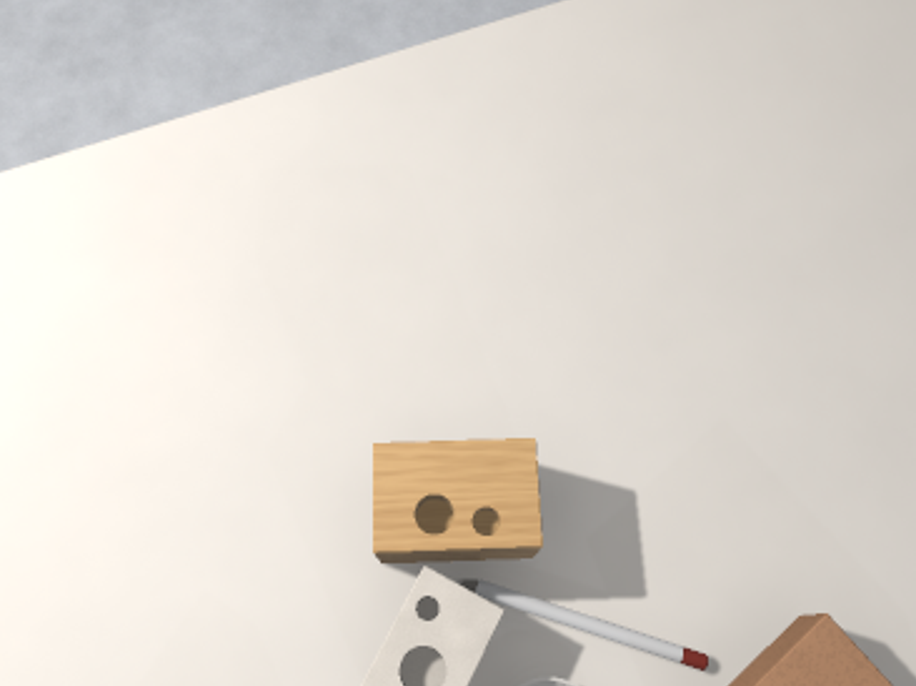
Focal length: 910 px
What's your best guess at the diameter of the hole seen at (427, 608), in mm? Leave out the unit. 11
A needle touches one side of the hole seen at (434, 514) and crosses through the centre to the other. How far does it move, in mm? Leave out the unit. 19
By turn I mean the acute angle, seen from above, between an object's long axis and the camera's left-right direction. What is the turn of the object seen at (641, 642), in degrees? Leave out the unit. 18
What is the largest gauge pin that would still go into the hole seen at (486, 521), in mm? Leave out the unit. 13
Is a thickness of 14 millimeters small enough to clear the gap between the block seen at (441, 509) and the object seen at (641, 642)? No
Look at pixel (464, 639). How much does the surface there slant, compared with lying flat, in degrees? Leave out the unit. 0
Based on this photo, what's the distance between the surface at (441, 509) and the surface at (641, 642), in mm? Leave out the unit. 121
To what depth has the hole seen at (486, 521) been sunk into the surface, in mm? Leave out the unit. 11
